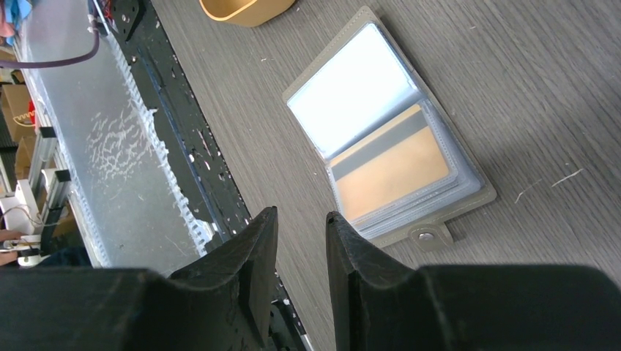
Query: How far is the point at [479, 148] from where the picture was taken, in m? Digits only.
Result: 0.206
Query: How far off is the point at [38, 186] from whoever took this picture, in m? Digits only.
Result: 0.828
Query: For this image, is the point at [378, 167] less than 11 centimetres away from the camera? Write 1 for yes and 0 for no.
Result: 0
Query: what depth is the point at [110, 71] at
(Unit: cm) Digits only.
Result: 50.8
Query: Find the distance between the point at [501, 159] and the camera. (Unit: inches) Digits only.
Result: 7.8
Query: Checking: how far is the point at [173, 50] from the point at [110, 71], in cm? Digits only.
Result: 18.5
